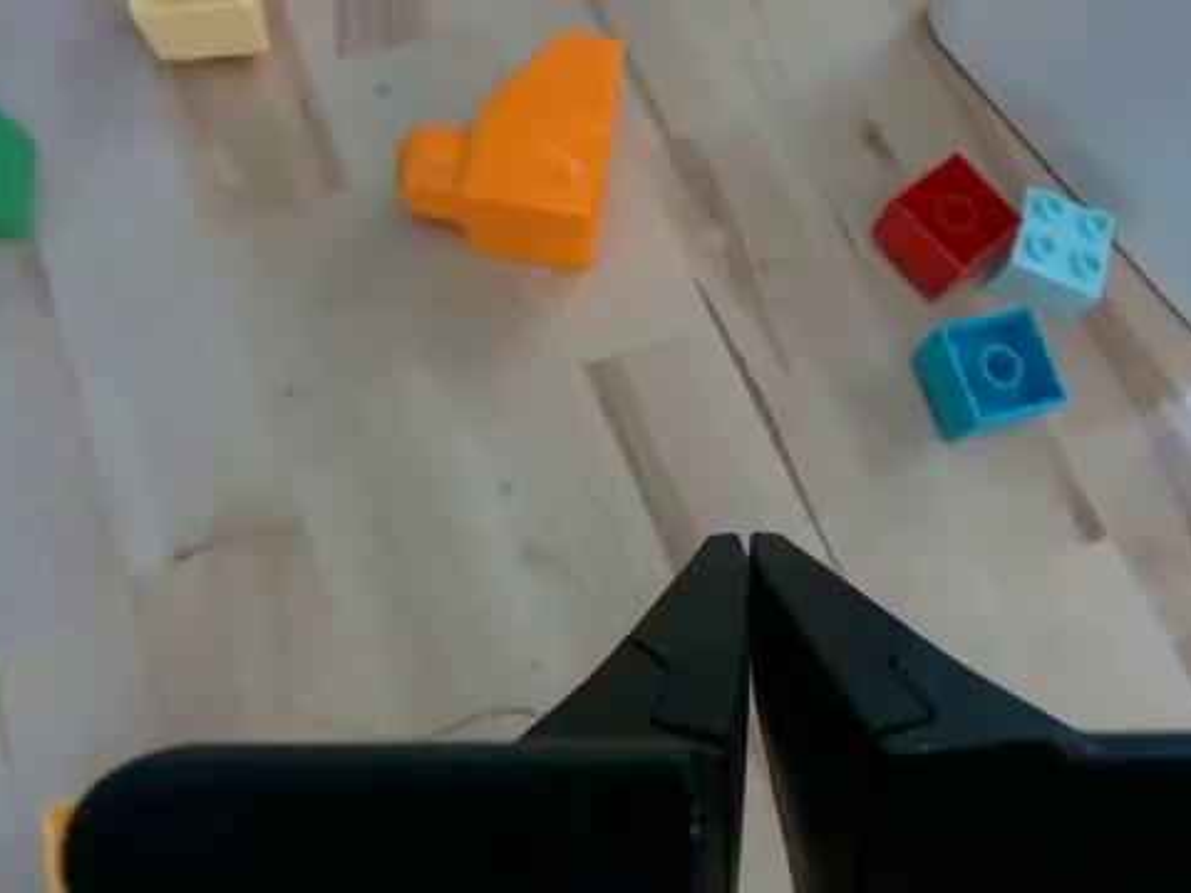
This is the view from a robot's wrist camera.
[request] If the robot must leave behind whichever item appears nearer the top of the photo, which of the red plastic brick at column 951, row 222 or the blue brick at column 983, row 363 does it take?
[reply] the blue brick
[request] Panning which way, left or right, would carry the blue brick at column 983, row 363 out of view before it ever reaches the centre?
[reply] left
